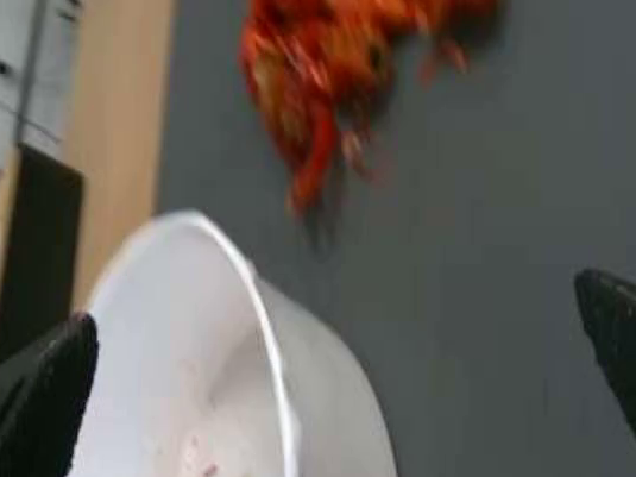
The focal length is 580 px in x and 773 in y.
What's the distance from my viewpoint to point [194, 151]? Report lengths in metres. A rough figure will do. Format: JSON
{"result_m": 0.44}
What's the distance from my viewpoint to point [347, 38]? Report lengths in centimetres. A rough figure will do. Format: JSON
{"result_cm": 33}
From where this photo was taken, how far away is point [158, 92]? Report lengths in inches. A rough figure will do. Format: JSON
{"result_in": 19}
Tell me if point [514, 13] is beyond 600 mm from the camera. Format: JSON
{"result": false}
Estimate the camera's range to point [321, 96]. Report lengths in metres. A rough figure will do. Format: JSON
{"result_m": 0.34}
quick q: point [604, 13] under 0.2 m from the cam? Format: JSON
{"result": false}
